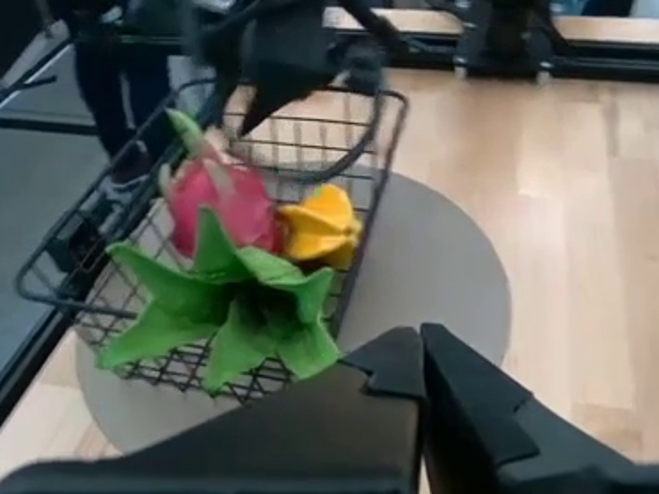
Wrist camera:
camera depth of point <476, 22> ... 81.1 cm
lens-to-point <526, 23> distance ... 72.6 cm
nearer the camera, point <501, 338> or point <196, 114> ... point <501, 338>
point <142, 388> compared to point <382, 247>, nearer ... point <142, 388>
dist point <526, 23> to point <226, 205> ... 49.1 cm
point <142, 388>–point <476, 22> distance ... 66.5 cm
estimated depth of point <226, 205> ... 47.1 cm
